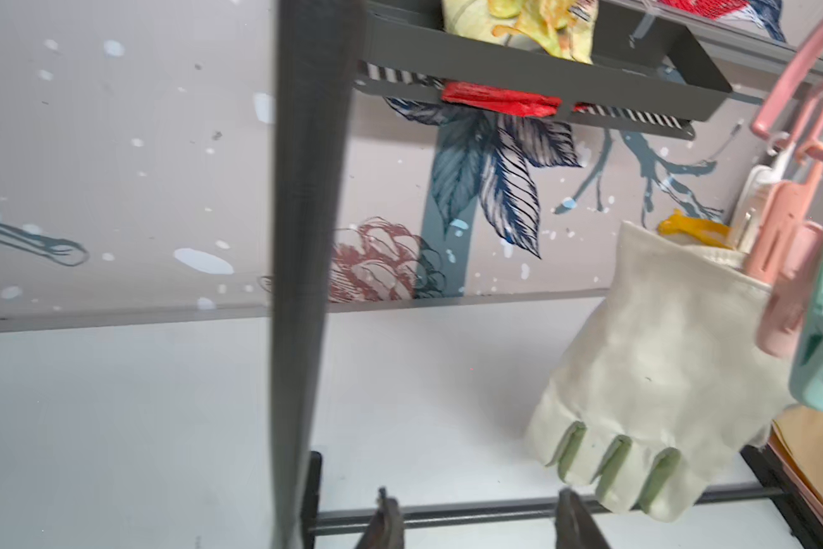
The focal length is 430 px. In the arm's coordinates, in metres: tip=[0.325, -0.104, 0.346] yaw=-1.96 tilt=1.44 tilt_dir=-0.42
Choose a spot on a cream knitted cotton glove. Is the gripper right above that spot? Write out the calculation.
Cream knitted cotton glove: pixel (665, 389)
Going straight down, the gripper lands: below the picture
Offset right in the picture ≈ 0.145 m
Offset up in the picture ≈ 0.135 m
Picture right, in the arm's axes = (cos(yaw), sin(yaw)) = (cos(-1.96), sin(-1.96)) = (-0.379, -0.925)
Picture up, in the arm's axes = (-sin(yaw), cos(yaw)) = (0.925, -0.379)
Move = offset right · picture right + offset up · picture up = 0.145 · (-0.379, -0.925) + 0.135 · (0.925, -0.379) = (0.070, -0.185) m
Target = tip + move = (0.325, -0.104) + (0.070, -0.185) = (0.395, -0.289) m
Distance to move = √(0.070² + (-0.185)²) = 0.198 m
Lined up (within 0.02 m)? 0.198 ≥ 0.02, so no
